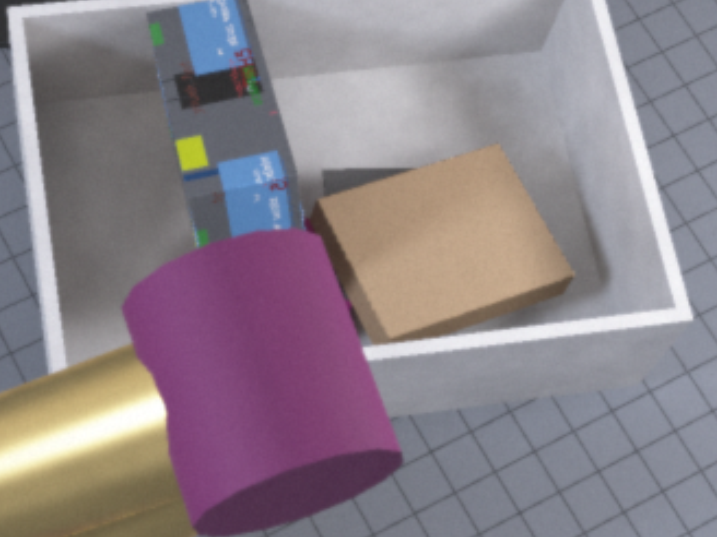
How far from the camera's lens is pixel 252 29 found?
1123 millimetres

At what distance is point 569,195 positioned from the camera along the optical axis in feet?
4.115

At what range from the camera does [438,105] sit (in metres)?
1.268

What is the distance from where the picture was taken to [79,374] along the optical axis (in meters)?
0.760

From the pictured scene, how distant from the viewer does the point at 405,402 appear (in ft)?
3.784

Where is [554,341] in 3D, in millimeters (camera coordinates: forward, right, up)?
(1092, 116, -43)

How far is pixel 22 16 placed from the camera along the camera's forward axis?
1.119 metres

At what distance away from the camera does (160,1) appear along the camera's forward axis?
1.137m

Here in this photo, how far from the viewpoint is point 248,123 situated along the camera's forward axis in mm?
1070

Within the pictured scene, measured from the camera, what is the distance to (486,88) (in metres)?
1.278
